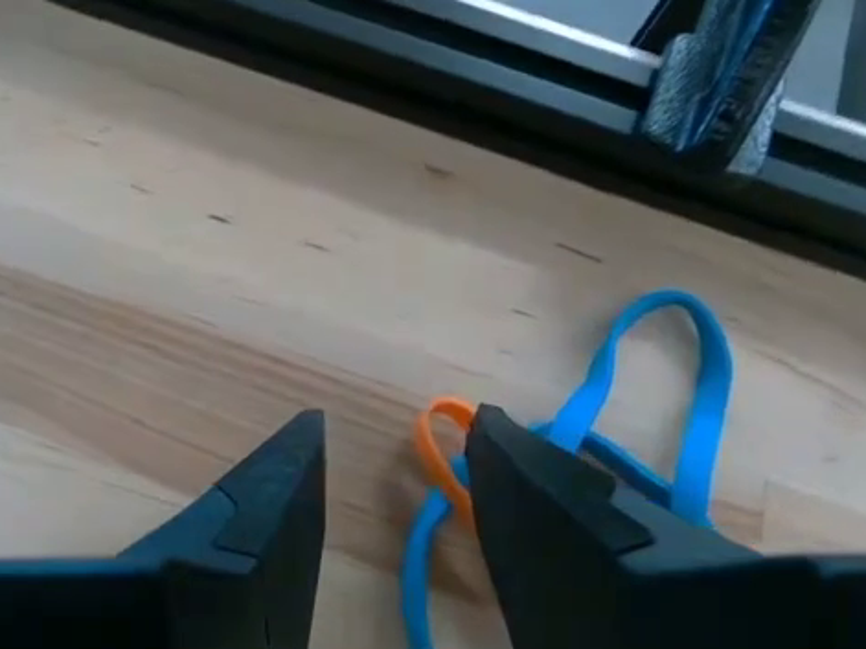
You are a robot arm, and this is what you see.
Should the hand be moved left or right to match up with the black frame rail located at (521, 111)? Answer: right
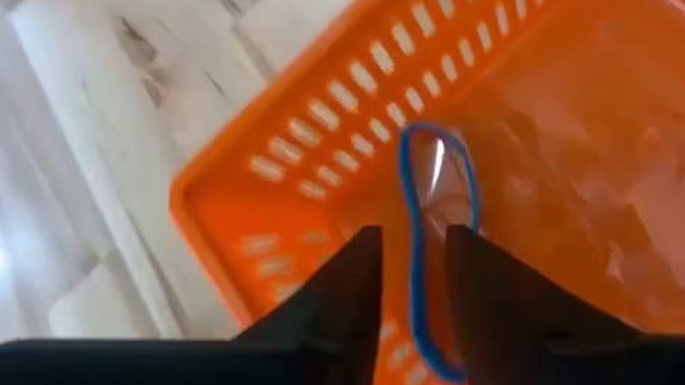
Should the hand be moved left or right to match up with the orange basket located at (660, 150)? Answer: right
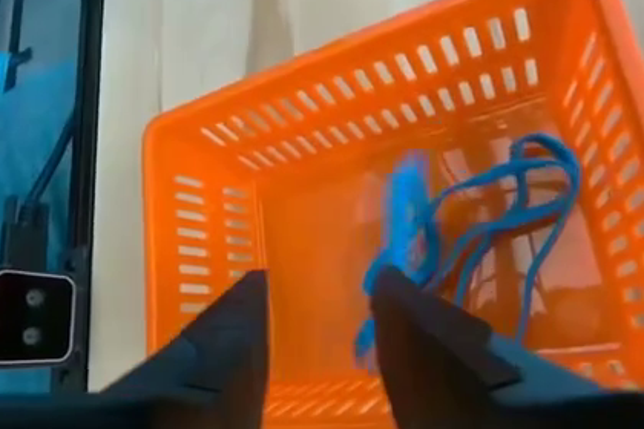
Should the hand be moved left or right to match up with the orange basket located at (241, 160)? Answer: left
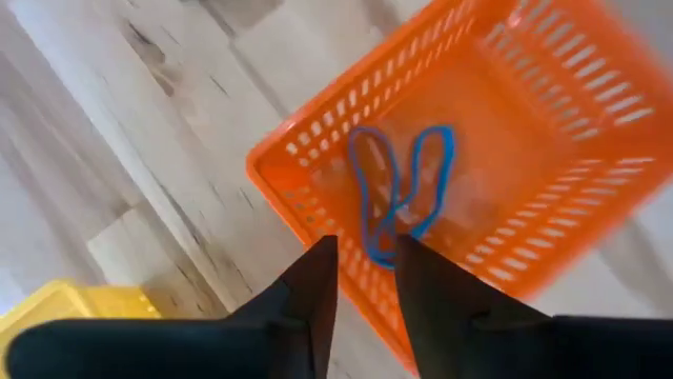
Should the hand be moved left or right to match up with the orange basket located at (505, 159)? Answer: right
